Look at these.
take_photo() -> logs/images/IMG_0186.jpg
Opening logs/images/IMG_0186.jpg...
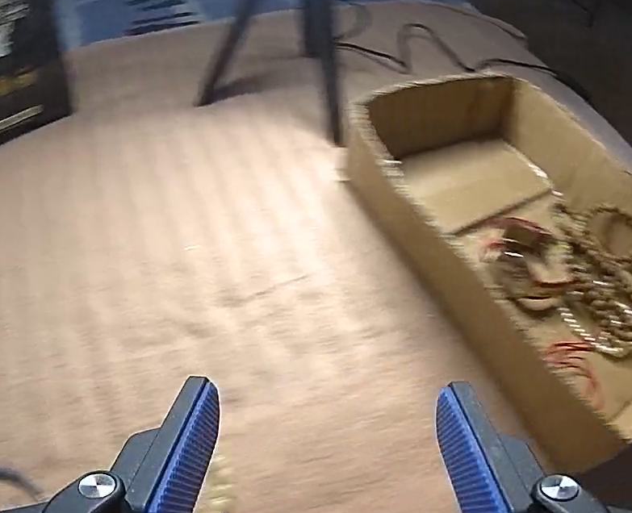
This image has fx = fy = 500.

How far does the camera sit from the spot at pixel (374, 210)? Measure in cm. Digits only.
31.9

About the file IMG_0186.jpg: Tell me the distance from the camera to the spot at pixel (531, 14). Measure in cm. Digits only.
144.4

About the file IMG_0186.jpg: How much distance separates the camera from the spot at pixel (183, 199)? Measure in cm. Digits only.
32.7

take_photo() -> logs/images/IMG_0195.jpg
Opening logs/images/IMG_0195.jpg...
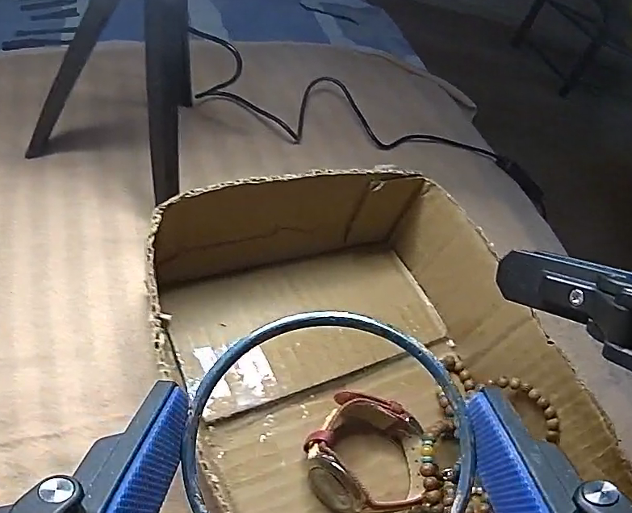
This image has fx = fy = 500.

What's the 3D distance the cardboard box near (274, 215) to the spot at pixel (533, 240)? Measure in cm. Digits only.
24.4

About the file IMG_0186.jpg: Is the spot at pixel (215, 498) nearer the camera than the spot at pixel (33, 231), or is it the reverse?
spot at pixel (215, 498)

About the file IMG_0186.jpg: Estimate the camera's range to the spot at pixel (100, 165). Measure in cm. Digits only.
33.9

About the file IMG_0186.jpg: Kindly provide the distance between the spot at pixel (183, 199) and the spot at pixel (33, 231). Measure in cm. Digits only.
10.7

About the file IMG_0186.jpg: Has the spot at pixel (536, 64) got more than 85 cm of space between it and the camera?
no

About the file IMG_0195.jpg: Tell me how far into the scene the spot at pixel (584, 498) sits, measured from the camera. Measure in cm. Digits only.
6.9

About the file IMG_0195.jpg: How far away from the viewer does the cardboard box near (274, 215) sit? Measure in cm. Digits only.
25.9

